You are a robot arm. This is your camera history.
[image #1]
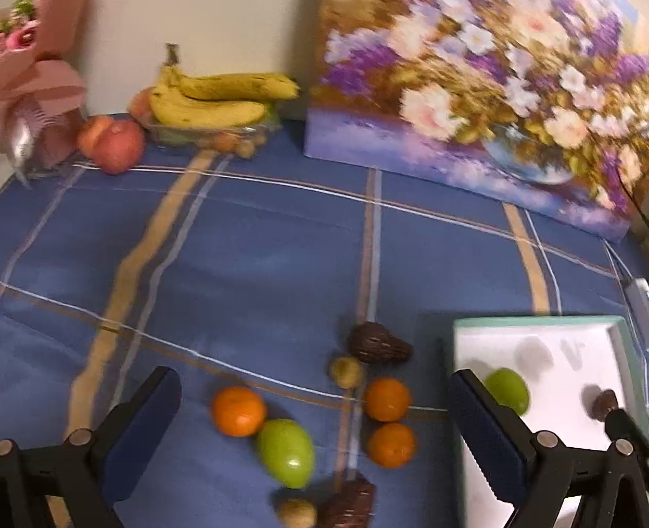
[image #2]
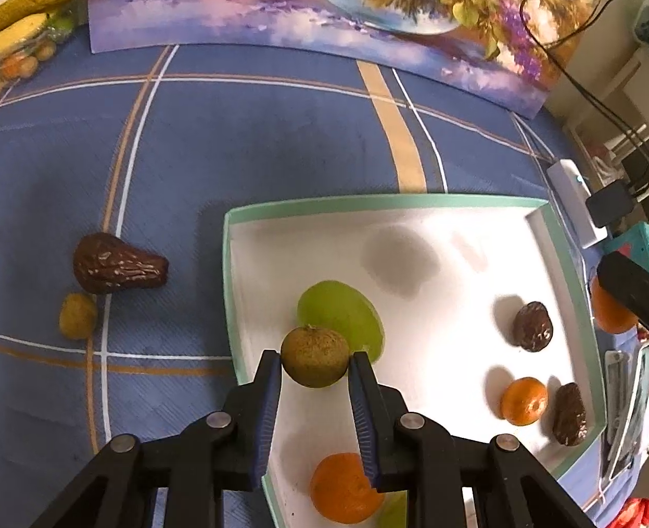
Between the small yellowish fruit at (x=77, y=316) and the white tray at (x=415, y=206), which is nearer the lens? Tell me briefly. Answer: the small yellowish fruit
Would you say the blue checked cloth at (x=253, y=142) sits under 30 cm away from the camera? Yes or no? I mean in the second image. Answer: Yes
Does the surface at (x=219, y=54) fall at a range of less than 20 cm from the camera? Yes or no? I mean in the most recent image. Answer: No
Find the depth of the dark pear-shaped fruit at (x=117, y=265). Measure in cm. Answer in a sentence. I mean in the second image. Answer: The depth is 13.3 cm.
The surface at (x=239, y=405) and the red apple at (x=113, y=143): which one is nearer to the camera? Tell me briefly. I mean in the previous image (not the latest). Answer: Should be the surface at (x=239, y=405).
